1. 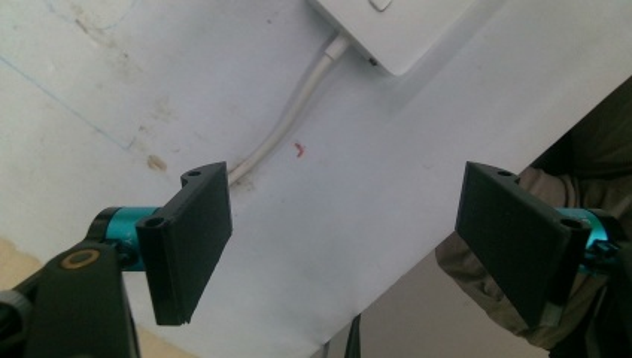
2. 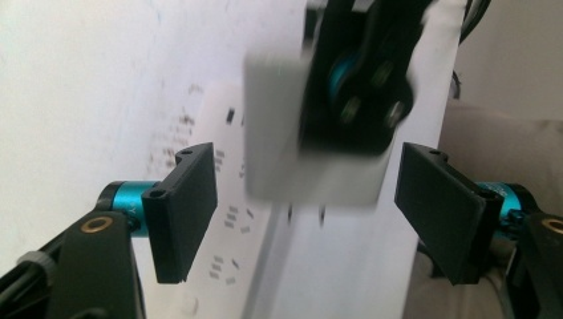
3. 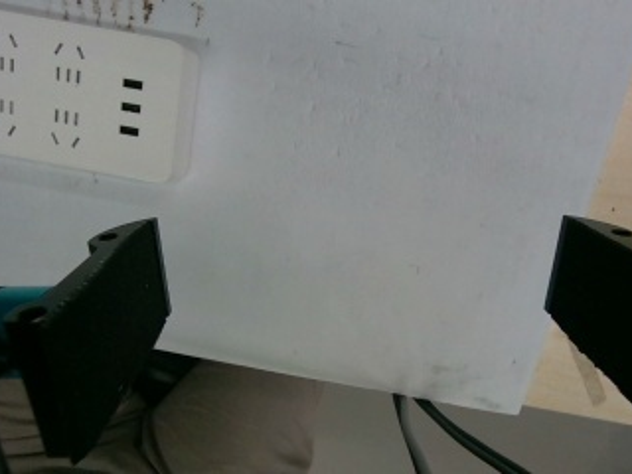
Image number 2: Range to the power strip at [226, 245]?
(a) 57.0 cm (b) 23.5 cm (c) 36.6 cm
(b)
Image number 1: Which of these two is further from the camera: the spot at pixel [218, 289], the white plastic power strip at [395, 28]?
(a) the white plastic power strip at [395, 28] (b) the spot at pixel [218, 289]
(b)
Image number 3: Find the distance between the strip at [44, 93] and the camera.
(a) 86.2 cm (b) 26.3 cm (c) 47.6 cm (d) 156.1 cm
(b)
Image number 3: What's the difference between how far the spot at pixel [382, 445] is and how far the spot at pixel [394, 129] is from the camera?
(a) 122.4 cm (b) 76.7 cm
(b)
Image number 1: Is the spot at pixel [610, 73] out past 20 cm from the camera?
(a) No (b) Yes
(b)
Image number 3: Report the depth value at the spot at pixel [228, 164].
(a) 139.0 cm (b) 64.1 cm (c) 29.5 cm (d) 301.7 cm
(c)
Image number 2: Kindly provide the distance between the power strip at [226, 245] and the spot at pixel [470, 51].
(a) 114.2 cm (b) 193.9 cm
(a)
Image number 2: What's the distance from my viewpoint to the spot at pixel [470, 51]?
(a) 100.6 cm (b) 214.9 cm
(a)
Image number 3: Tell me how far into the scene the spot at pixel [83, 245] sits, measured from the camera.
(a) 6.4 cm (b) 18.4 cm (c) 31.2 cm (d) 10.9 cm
(c)
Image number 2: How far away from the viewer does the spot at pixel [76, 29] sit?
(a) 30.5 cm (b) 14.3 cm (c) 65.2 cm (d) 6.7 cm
(a)
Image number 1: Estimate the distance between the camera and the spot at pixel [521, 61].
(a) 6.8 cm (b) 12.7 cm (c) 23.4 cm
(c)
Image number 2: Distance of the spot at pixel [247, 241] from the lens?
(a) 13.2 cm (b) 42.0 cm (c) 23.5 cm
(c)
